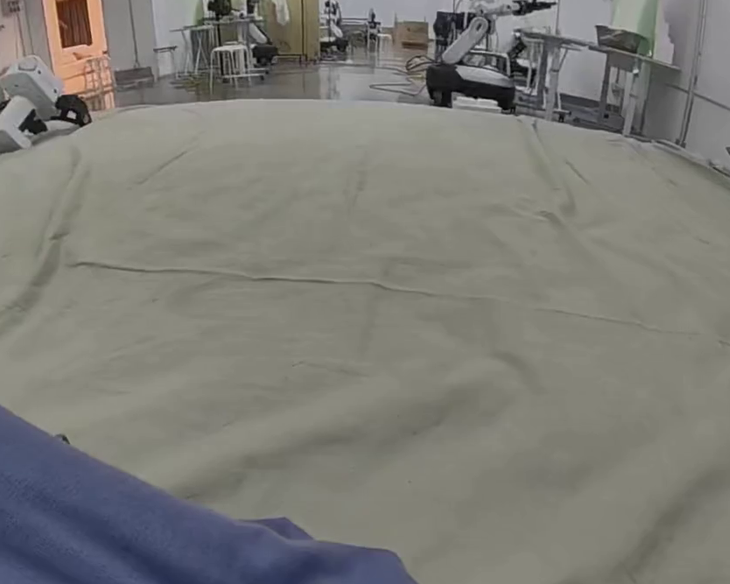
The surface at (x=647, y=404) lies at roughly 22.3cm from the camera.
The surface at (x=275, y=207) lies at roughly 40.5cm from the camera.
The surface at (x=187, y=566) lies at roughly 11.0cm from the camera.
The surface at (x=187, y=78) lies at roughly 593.2cm from the camera.
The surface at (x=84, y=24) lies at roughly 590.3cm from the camera.
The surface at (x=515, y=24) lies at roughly 376.7cm from the camera.
